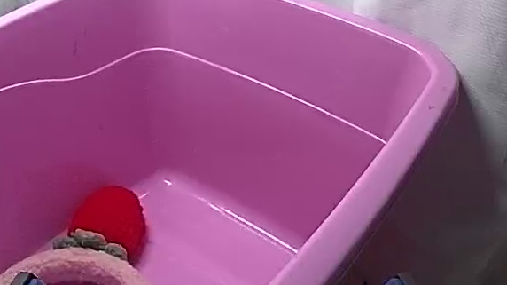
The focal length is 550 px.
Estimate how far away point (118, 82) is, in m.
0.412
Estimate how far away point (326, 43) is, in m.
0.328
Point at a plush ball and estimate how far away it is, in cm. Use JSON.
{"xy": [111, 211], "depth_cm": 41.0}
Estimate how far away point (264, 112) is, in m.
0.385
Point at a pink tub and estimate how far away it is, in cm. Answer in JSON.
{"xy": [263, 119], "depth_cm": 38.9}
